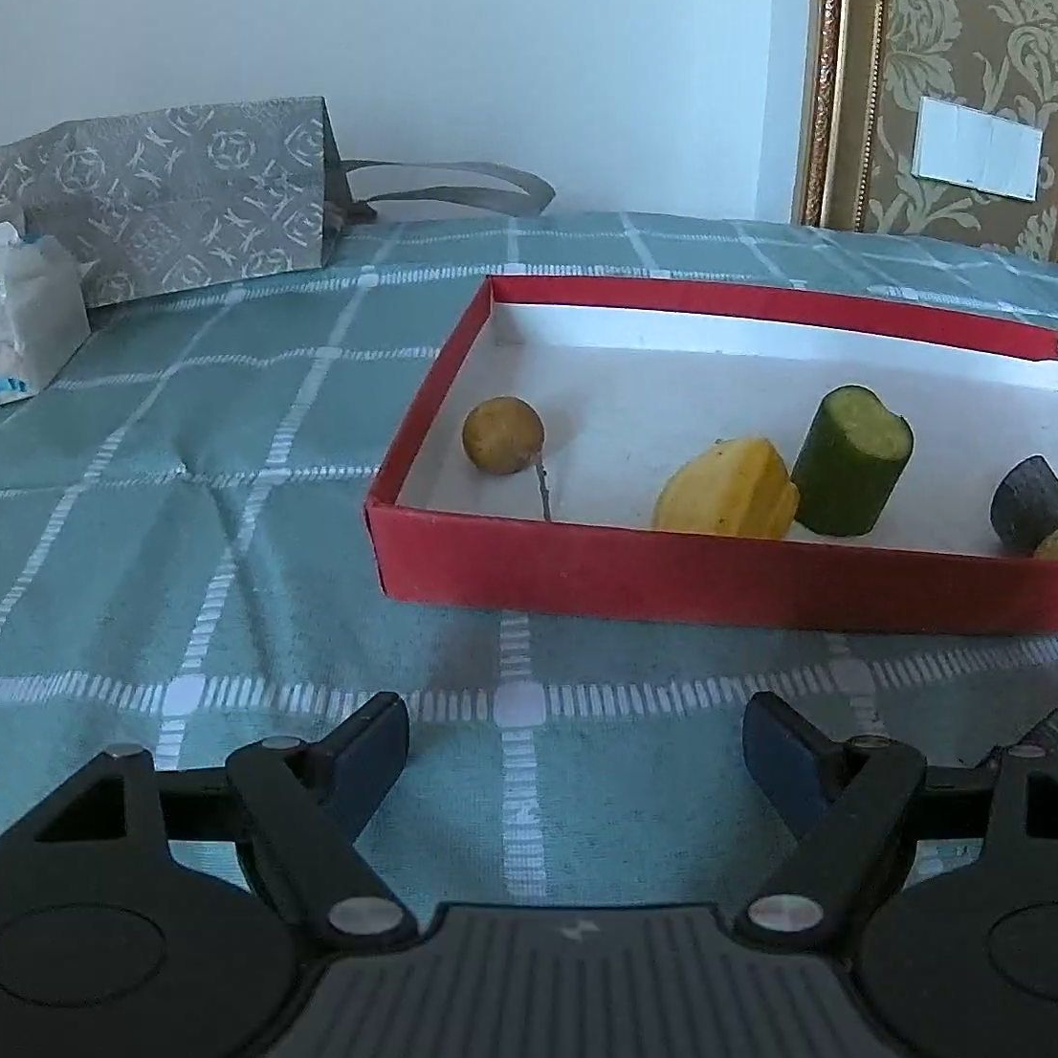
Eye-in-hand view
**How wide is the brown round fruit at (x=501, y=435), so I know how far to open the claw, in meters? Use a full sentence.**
The real width of the brown round fruit at (x=501, y=435) is roughly 0.03 m.

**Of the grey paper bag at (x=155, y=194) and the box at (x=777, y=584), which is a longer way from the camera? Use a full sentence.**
Between the box at (x=777, y=584) and the grey paper bag at (x=155, y=194), the one that lies farther from the camera is the grey paper bag.

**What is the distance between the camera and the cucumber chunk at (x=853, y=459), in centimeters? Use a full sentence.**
Looking through the camera, the cucumber chunk at (x=853, y=459) is about 21 cm away.

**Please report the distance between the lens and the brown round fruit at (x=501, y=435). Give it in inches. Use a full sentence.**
The estimated depth of the brown round fruit at (x=501, y=435) from the camera is 9 in.

